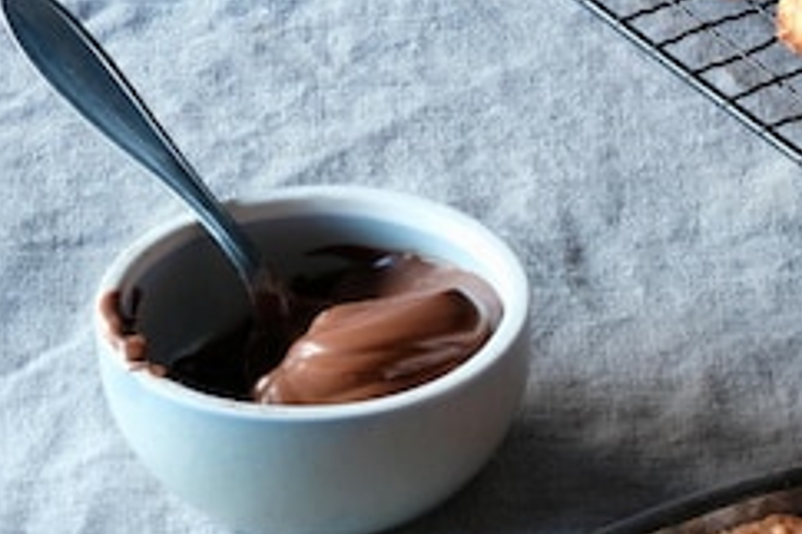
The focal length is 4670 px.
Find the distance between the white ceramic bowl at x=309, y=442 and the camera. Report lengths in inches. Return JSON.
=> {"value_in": 41.8}
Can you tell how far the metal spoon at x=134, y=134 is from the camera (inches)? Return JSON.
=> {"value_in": 45.0}
